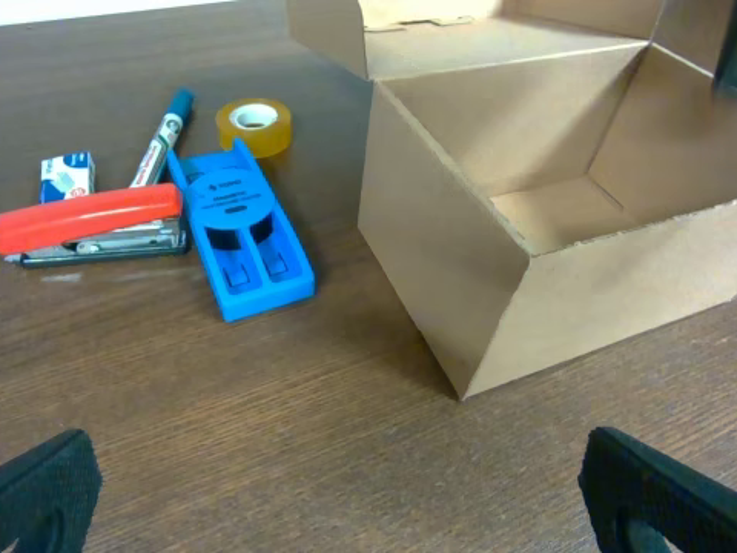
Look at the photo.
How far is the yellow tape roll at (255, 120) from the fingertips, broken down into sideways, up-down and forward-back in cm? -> Approximately 6.8 cm left, 1.4 cm up and 31.6 cm forward.
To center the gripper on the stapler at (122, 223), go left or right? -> Confirmed: left.
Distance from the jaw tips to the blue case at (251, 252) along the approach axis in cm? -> Looks like 18.4 cm.
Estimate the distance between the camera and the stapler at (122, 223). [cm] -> The stapler at (122, 223) sits about 27.4 cm away.
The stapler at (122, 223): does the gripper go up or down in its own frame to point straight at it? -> To aim directly at the stapler at (122, 223), the end effector must shift, in its own frame, down.
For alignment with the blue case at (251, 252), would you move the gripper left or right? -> Left, I think.
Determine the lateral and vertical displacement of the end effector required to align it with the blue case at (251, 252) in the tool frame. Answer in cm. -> To line the gripper up with the blue case at (251, 252) in its own frame, it should move 5.3 cm left and 3.7 cm down.
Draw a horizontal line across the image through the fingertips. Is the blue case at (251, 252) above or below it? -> The blue case at (251, 252) appears above the fingertips in the image.
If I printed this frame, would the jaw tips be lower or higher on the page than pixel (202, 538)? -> In the frame, the jaw tips appear higher than pixel (202, 538).
